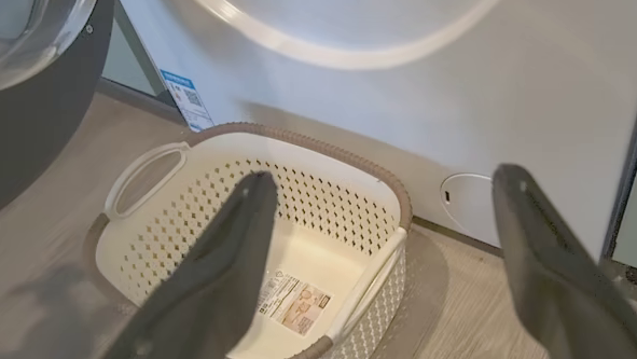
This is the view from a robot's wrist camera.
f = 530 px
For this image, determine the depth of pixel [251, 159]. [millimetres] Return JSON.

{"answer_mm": 646}

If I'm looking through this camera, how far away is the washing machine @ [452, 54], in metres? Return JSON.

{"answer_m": 0.410}

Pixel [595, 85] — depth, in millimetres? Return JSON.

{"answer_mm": 350}

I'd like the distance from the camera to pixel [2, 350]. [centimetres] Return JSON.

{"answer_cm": 68.4}

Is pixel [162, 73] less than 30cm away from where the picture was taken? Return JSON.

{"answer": false}

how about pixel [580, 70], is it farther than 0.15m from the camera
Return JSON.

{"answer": true}

